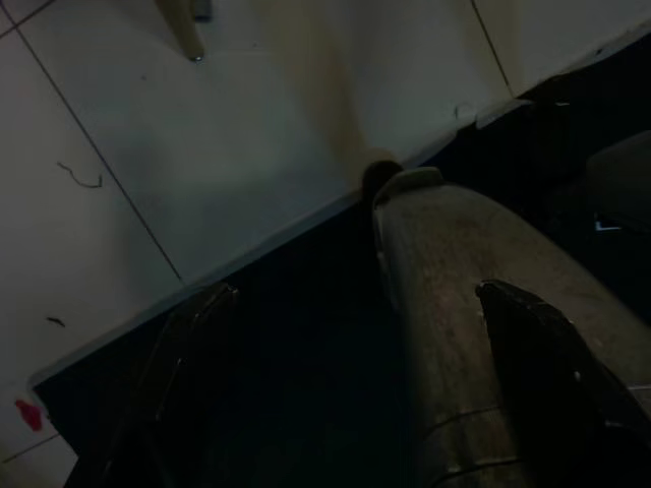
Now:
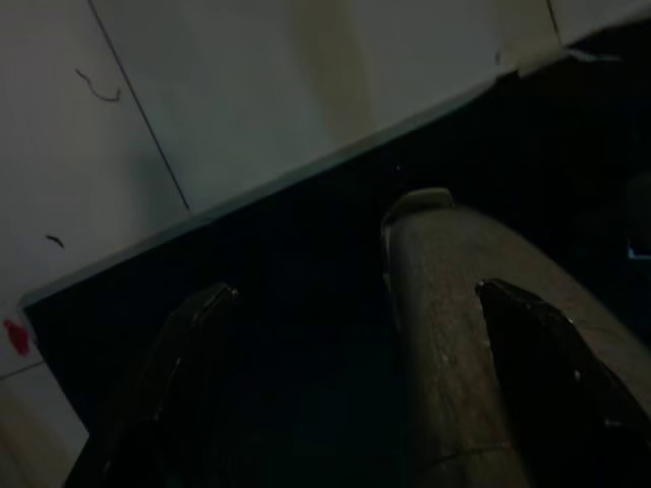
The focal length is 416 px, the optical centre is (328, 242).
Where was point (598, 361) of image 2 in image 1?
on the gripper
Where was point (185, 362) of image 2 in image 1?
on the gripper
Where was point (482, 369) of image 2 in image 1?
on the gripper
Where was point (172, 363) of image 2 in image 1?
on the gripper
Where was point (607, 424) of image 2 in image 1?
on the gripper
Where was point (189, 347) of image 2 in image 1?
on the gripper
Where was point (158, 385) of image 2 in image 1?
on the gripper
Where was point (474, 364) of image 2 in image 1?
on the gripper
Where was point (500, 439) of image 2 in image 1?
on the gripper
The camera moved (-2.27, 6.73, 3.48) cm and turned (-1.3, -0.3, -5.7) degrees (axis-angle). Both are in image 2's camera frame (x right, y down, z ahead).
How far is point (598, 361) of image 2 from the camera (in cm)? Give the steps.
Same point in image 1: it moves with the camera, so can't triangulate
Estimated depth: about 7.4 cm
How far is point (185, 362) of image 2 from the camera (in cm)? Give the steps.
Same point in image 1: it moves with the camera, so can't triangulate
Estimated depth: about 7.5 cm
